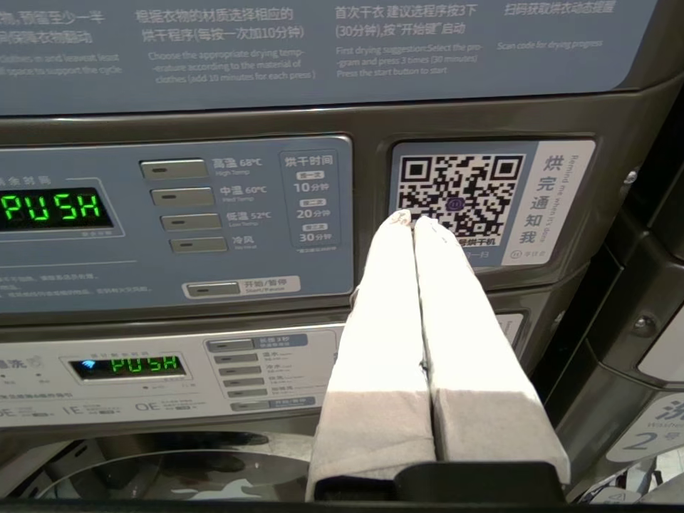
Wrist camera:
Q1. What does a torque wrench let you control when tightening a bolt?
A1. It lets you control how much torque is applied to the bolt.

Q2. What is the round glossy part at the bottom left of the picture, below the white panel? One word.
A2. Door

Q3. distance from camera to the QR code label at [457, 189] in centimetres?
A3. Roughly 23.0 centimeters.

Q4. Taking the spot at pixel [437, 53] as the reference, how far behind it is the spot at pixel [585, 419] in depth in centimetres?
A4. That's about 27.4 centimeters.

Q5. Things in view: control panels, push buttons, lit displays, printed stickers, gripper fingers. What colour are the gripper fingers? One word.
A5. White

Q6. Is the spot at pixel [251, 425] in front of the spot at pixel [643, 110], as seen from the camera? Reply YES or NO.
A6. NO

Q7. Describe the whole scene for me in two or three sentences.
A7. The camera looks at stacked laundry machines, with a blue-grey dryer panel above a white washer panel. Both panels have lit green displays and a column of silver buttons, and there is a QR code sticker to the right of the dryer controls. Two pale gripper fingers reach up from the bottom of the frame.

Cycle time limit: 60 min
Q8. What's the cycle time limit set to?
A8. The cycle time limit is 60 minutes.

